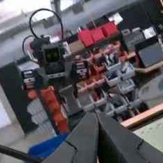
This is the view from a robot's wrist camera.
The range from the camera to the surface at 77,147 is 0.2 ft.
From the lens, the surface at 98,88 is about 8.2 ft away.
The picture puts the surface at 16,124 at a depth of 14.3 ft.
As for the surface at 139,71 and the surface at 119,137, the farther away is the surface at 139,71.
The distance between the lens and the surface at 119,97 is 8.3 ft.
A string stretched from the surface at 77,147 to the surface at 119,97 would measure 8.2 ft.
